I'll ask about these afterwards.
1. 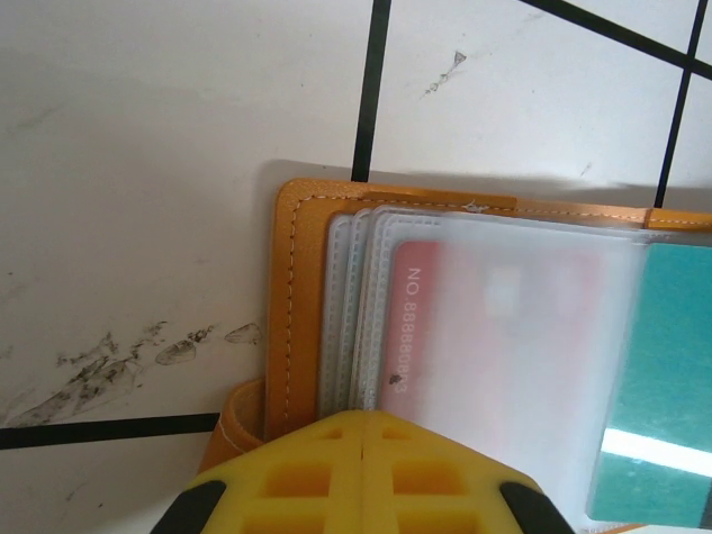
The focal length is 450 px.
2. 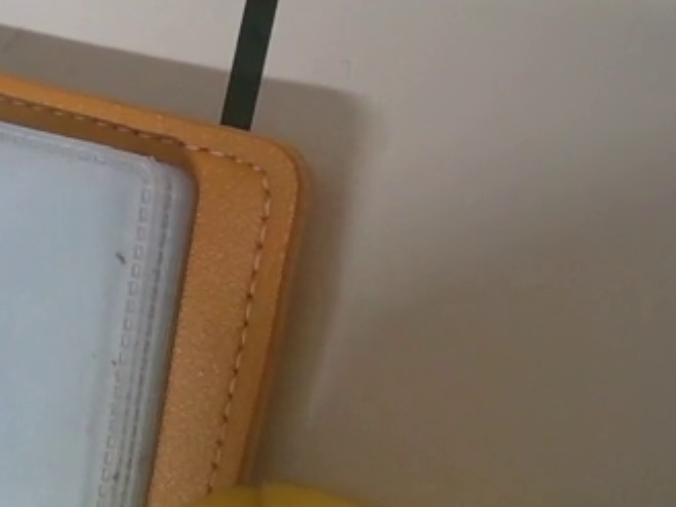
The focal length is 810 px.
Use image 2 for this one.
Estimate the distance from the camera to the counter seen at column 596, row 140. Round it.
about 9 cm

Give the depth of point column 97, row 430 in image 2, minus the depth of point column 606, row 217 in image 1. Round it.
-2 cm

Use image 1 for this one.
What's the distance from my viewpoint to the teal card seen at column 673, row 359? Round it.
about 12 cm

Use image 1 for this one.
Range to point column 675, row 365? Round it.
about 12 cm

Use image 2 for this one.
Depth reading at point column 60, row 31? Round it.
about 10 cm

